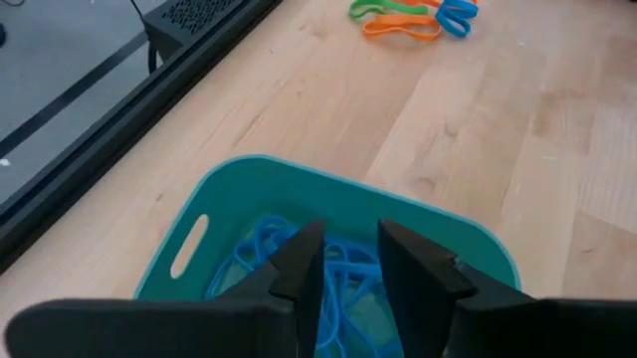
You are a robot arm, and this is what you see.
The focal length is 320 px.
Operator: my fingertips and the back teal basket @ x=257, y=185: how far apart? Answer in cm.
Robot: 8.4
